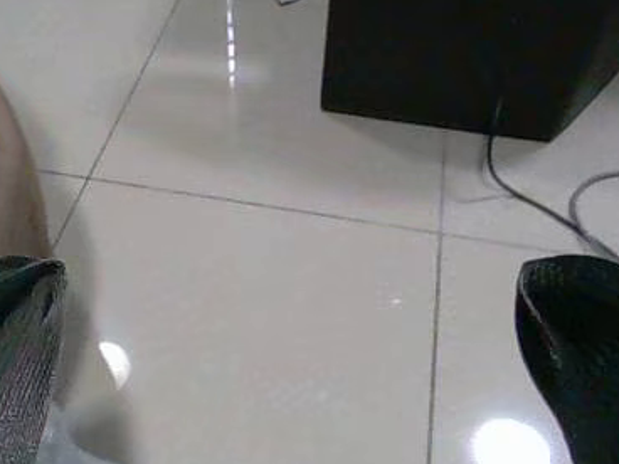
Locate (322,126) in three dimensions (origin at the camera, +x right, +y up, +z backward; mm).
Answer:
(17, 165, -1083)

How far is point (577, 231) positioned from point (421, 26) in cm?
35.2

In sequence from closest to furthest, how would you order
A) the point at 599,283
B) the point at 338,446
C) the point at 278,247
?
the point at 599,283
the point at 338,446
the point at 278,247

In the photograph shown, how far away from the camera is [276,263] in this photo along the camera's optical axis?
3.025ft

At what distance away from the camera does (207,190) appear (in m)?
0.996

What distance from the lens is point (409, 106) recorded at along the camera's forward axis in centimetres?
106.8

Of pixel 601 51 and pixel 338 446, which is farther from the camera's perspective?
pixel 601 51

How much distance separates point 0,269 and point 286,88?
1.078 metres

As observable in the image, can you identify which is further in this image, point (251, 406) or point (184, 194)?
point (184, 194)

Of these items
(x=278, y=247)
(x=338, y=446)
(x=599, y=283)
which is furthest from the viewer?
(x=278, y=247)

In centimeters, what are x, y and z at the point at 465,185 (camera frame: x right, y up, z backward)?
(22.1, 6.6, -101.4)

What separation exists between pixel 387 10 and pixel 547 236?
37.6 cm

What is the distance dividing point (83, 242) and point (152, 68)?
1.253ft

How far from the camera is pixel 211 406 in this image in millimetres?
798

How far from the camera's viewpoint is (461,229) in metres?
0.967

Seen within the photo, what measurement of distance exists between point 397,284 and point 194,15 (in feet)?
2.208

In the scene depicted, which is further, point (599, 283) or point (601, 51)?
point (601, 51)

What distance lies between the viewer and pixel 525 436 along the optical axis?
0.798 metres

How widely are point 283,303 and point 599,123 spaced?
0.588 m

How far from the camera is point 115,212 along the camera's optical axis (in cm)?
96.6

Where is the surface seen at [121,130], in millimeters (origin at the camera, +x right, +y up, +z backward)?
(-301, 162, -1070)

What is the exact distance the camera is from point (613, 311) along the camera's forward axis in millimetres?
83

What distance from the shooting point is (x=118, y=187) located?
0.995m
